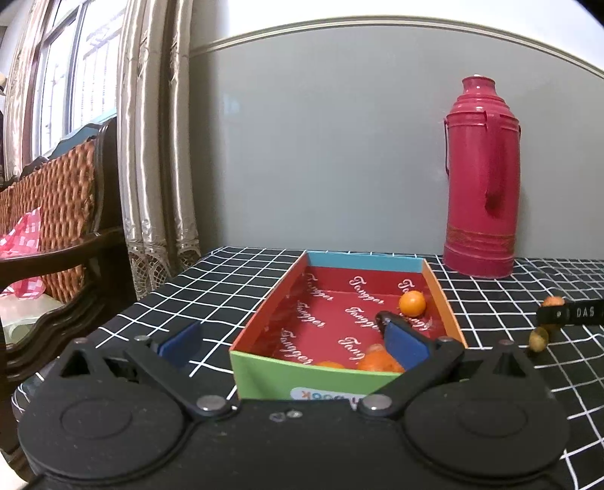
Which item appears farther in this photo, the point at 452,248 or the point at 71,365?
the point at 452,248

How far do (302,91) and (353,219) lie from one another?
317mm

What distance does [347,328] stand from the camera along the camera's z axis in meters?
0.30

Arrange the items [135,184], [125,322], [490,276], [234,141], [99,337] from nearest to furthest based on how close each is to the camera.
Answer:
1. [99,337]
2. [125,322]
3. [490,276]
4. [135,184]
5. [234,141]

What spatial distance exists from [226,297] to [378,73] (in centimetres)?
55.0

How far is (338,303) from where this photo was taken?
361 mm

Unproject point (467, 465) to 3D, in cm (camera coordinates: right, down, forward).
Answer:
(3.2, 3.9, 3.4)

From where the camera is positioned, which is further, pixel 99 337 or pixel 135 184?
pixel 135 184

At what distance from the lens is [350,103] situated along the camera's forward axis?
21.22 inches

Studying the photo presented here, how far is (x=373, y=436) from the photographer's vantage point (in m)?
0.05

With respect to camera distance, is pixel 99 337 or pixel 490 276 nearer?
pixel 99 337

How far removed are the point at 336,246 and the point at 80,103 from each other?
1.51 metres

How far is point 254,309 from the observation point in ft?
1.19

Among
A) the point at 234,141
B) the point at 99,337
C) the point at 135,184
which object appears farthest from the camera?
the point at 234,141

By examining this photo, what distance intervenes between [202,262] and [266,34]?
580mm

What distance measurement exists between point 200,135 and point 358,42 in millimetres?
458

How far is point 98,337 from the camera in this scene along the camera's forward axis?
0.916 ft

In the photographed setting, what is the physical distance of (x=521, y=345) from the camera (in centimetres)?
22.9

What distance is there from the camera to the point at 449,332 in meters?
0.21

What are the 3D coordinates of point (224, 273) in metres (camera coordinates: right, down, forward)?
(-0.130, 0.031, 0.499)

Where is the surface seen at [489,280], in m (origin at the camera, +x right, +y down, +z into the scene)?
(0.334, 0.043, 0.399)

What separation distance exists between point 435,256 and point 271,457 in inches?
22.63

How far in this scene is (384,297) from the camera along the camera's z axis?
372 millimetres
